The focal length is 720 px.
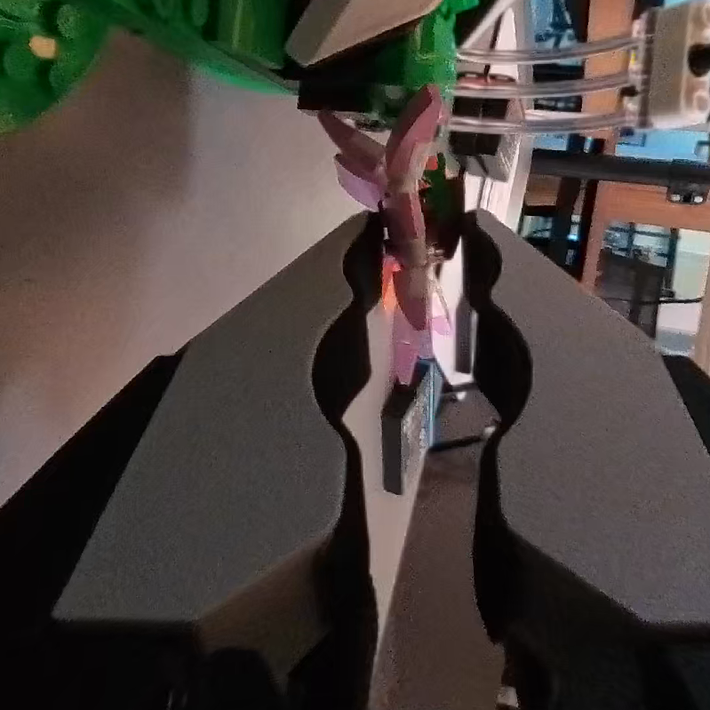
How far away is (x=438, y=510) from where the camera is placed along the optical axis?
1.713ft

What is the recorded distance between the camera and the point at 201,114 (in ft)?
0.477

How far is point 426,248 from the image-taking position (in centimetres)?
13.8

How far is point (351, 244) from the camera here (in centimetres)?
11.9

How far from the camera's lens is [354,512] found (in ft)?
0.258

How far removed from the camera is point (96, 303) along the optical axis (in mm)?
129
